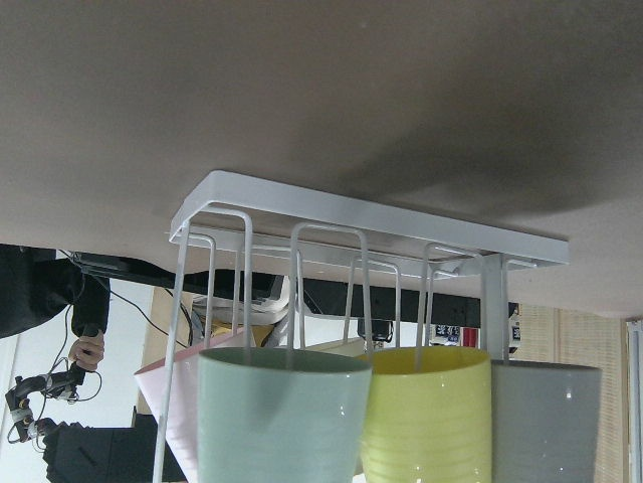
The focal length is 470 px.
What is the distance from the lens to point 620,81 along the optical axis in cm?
11.2

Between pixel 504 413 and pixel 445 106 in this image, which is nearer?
pixel 445 106

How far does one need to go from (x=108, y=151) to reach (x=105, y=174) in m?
0.036

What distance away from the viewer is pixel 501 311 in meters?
0.332

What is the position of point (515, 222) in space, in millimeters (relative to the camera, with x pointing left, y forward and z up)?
(-106, 256, 12)

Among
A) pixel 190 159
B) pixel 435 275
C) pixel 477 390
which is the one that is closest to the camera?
pixel 190 159

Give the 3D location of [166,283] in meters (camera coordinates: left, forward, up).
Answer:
(0.199, 0.597, -0.050)

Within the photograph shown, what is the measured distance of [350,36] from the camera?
0.340ft

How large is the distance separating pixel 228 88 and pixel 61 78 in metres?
0.048

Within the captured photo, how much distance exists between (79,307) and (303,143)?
1401 mm

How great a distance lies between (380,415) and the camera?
0.212 m

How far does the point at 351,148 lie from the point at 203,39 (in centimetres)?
7.1

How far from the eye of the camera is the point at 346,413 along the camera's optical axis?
178 millimetres

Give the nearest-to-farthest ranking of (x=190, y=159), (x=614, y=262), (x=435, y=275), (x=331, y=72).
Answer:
1. (x=331, y=72)
2. (x=190, y=159)
3. (x=614, y=262)
4. (x=435, y=275)

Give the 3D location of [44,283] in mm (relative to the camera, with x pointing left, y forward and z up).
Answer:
(849, 1428, -119)

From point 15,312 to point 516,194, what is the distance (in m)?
1.550

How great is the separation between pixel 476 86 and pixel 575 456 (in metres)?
0.202

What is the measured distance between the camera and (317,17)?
98mm

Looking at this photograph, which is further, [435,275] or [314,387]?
[435,275]

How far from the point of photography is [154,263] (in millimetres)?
550

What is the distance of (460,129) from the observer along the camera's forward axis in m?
0.145

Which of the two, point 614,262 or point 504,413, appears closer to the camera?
point 504,413

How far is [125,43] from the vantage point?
0.368ft
